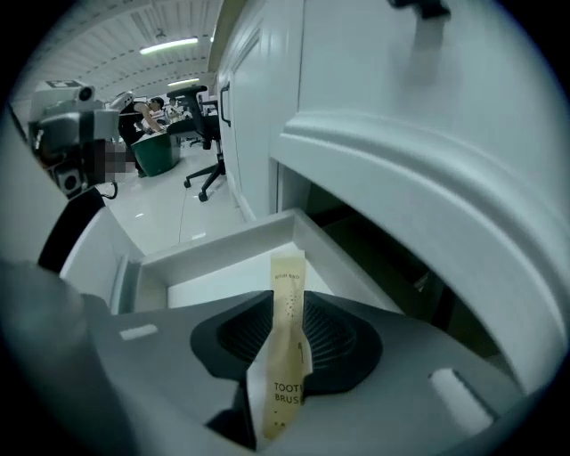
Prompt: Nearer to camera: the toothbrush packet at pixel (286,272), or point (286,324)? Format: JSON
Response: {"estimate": "point (286,324)"}

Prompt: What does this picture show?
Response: A gripper holds a narrow beige toothbrush packet above an open white drawer in a cabinet, with an office chair and a person in the background.

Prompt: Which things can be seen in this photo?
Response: A toothbrush packet, a gripper, an open drawer, white cabinetry, an office chair, a green bin, a person, part of a robot and ceiling lights.

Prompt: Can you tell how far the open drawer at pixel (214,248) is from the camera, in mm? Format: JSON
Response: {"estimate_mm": 162}

